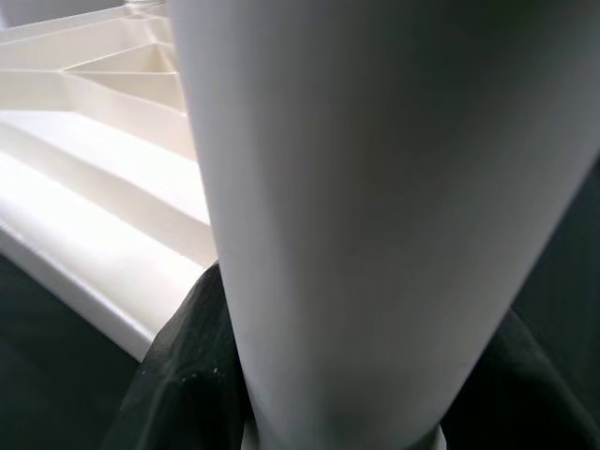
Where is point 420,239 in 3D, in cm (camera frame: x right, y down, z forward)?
(1.6, 0.3, 5.1)

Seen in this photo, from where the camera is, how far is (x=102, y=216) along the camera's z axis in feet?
0.657

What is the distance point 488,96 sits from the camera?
0.139ft

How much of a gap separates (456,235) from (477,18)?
0.086 feet

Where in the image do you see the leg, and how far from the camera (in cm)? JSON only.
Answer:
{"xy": [376, 216], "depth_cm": 4.9}

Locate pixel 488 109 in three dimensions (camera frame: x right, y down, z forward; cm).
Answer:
(2.1, -1.2, 4.3)

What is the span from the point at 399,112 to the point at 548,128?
0.063 ft

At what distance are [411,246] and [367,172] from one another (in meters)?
0.012

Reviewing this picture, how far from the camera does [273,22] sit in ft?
0.137

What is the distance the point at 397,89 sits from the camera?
0.042 m

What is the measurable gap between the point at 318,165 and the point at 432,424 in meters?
0.045

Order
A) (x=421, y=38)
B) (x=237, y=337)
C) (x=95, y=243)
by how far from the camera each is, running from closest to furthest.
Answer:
(x=421, y=38) < (x=237, y=337) < (x=95, y=243)

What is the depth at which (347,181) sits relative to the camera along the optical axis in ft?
0.157

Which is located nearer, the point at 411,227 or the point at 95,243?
the point at 411,227

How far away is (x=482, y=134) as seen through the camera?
4.4 centimetres

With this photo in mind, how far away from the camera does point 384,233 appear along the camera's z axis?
5.0cm

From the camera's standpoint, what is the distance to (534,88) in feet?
0.140

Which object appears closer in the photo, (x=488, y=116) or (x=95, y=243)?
(x=488, y=116)
